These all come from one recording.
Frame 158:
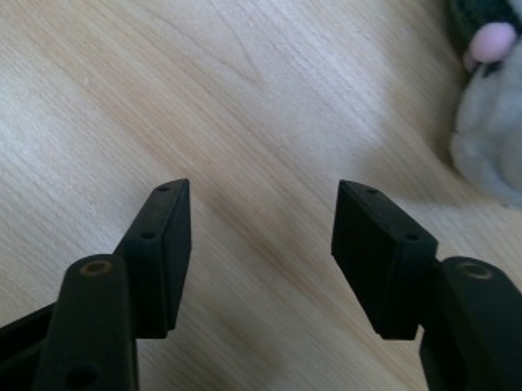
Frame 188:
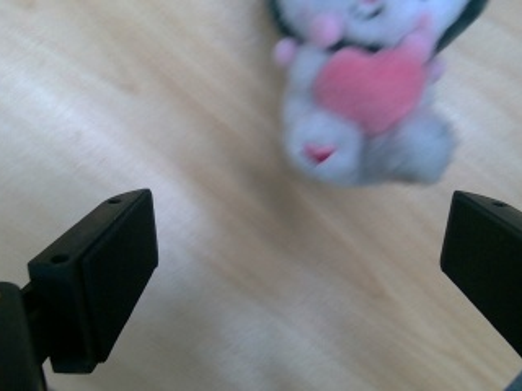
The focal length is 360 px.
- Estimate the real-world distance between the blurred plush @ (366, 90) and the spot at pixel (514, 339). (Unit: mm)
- 68 mm
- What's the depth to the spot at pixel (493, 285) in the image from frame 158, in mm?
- 67 mm
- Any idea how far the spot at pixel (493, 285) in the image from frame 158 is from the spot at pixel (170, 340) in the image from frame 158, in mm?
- 93 mm
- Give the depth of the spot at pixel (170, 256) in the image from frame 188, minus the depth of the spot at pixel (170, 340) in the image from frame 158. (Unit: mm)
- 39 mm
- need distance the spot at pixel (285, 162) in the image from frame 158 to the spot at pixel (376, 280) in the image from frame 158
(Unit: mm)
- 52 mm
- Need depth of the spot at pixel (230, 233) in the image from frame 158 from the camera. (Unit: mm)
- 118 mm
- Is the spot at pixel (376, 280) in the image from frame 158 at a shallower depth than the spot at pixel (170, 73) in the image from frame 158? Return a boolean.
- true
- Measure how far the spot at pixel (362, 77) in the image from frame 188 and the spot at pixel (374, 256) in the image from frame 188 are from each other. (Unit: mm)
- 91 mm
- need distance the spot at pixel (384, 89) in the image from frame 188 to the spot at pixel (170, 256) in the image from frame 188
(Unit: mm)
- 110 mm
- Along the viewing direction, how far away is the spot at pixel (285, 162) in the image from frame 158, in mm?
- 120 mm
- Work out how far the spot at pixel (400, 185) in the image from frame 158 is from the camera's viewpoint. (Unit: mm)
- 126 mm
